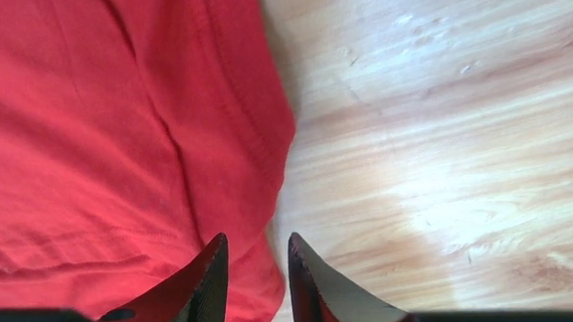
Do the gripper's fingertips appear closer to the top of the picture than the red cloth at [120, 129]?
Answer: no
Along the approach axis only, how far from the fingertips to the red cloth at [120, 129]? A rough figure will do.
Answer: about 5 centimeters
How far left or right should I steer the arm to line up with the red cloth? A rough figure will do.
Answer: left by 6 centimeters
